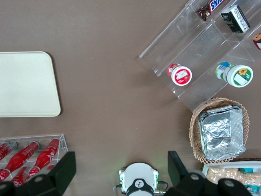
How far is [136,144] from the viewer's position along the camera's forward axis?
712 millimetres

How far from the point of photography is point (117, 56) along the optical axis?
23.16 inches

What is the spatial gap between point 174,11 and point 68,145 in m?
0.675

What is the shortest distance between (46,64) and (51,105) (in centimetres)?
16.3

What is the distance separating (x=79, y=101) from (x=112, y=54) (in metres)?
0.228

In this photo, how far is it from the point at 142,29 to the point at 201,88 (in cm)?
29.4

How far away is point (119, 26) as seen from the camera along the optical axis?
0.558 metres

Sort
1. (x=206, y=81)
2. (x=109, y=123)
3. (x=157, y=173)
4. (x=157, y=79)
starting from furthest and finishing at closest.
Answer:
(x=157, y=173) > (x=109, y=123) > (x=157, y=79) > (x=206, y=81)

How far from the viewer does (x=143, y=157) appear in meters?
0.735

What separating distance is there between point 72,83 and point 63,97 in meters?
0.069

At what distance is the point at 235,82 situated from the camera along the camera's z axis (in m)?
0.394

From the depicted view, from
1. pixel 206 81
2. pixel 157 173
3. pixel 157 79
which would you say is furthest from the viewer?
pixel 157 173

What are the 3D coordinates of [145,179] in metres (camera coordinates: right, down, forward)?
(0.053, 0.363, 0.717)

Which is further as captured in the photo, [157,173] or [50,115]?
[157,173]

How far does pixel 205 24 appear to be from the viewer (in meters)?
0.551

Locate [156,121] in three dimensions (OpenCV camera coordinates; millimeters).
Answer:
(96, 103, 676)

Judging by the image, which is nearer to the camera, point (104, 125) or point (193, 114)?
point (193, 114)

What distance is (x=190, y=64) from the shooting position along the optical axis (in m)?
0.597

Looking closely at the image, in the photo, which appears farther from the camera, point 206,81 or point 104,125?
point 104,125

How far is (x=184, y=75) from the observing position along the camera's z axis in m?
0.431

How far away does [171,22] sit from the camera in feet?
1.800

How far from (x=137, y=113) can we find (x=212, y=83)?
0.297m

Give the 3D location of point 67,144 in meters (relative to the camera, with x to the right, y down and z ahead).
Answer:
(-0.289, 0.212, 0.712)
